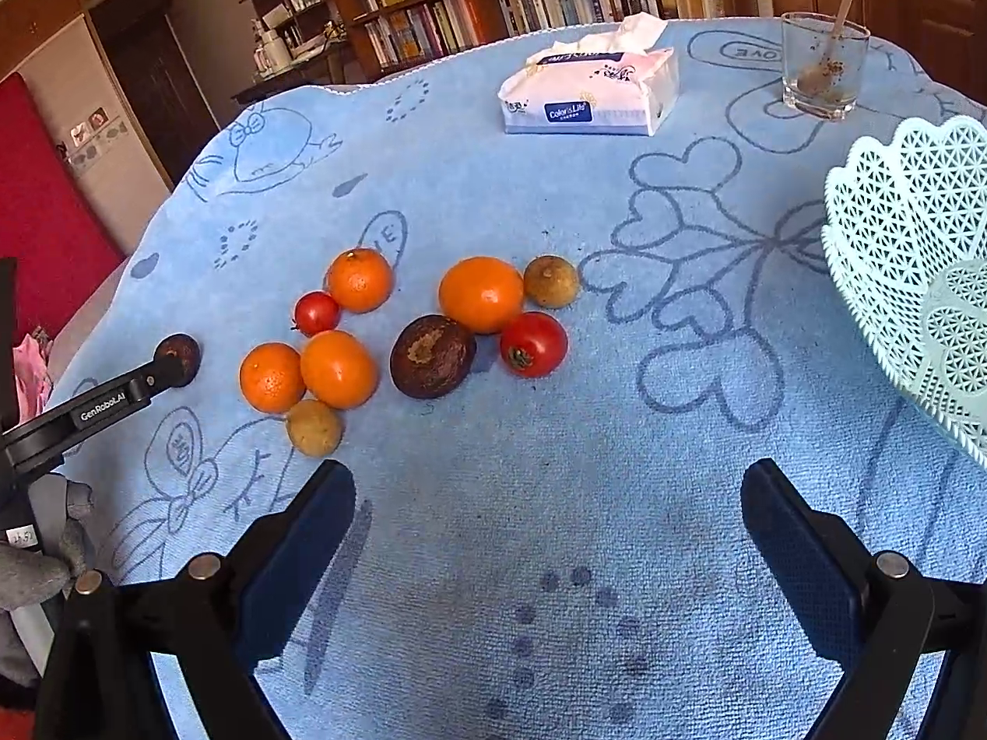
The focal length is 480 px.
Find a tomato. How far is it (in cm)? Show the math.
Position in the image: (532, 342)
Edge pixels: (509, 369), (557, 321)
Size in pixels = sqrt((557 - 509)**2 + (369 - 321)**2) = 68 px
Real size ~ 2.9 cm
Distance from the camera = focal length * real size / size in pixels = 480 * 2.9 / 68 = 20.5 cm
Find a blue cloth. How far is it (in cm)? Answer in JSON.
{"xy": [546, 626], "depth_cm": 13.7}
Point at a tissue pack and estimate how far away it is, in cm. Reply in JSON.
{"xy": [563, 92], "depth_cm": 32.4}
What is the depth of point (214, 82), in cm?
328.7
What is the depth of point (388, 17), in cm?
158.3
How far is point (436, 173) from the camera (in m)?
0.355
